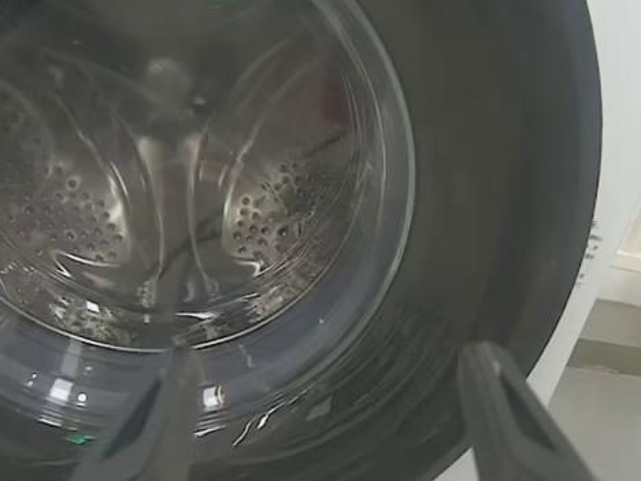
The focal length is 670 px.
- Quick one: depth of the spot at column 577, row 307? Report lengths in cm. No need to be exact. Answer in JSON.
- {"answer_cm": 43}
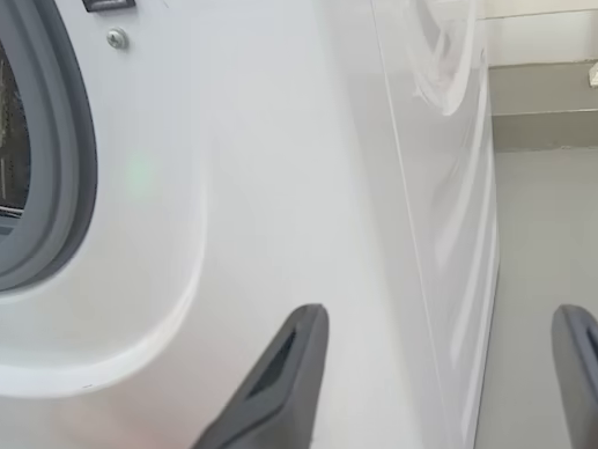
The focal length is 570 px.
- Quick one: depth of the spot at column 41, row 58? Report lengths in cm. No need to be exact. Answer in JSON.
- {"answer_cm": 29}
